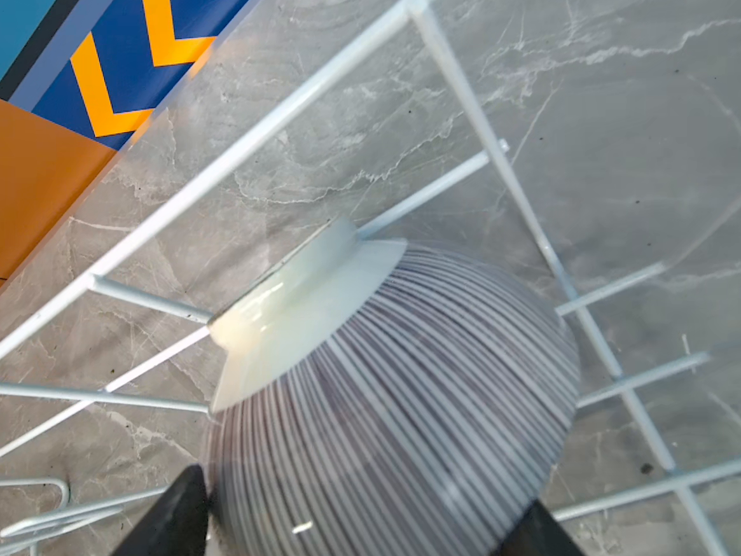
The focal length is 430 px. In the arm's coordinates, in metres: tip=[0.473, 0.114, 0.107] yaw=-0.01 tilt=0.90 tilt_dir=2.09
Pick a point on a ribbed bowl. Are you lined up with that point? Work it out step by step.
Ribbed bowl: pixel (398, 388)
Going straight down, the gripper lands at: (342, 486)
Error right in the image ≈ 0.019 m
Error up in the image ≈ 0.020 m
Image right, in the arm's axes = (cos(yaw), sin(yaw)) = (cos(-0.01), sin(-0.01)) = (1.000, -0.010)
Image up, in the arm's axes = (-sin(yaw), cos(yaw)) = (0.010, 1.000)
Move = error right × image right + error up × image up = 0.019 × (1.000, -0.010) + 0.020 × (0.010, 1.000) = (0.019, 0.020) m
Target = tip + move = (0.473, 0.114) + (0.019, 0.020) = (0.492, 0.134) m
Length of the move = √(0.019² + 0.020²) = 0.028 m
Lined up (within 0.02 m)? 0.028 ≥ 0.02, so no
